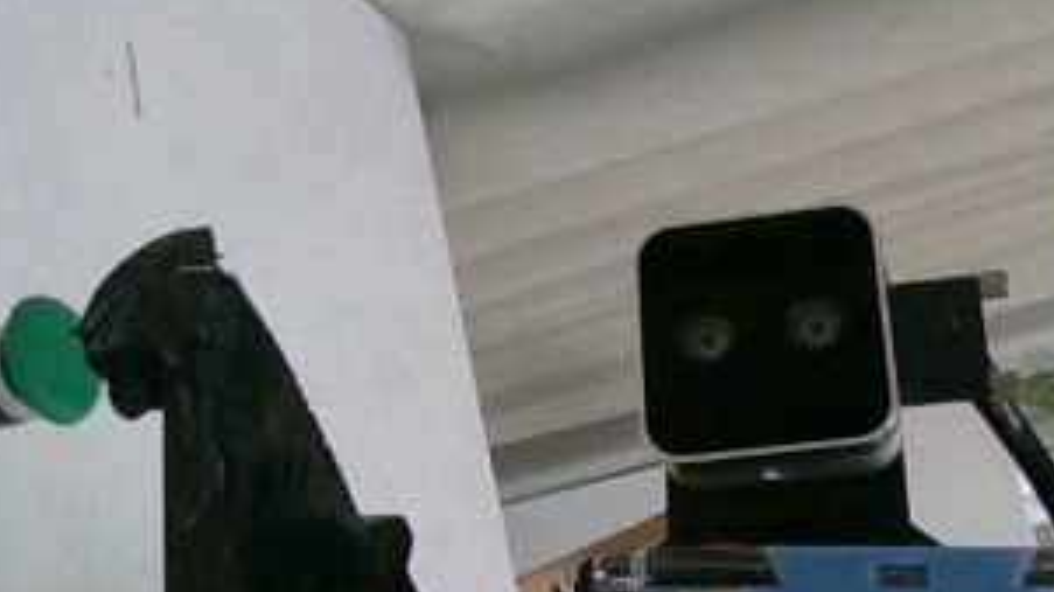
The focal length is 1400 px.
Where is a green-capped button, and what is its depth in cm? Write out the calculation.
Location: (43, 362)
Edges: (26, 299), (65, 422)
Size in the image = √((65 - 26)² + (422 - 299)²) = 129 px
Physical size ≈ 3.7 cm
Depth = focal length · physical size / size in the image = 1400 · 3.7 / 129 = 40.2 cm
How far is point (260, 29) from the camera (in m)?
0.775
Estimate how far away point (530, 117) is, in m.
1.062
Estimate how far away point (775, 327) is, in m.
0.212
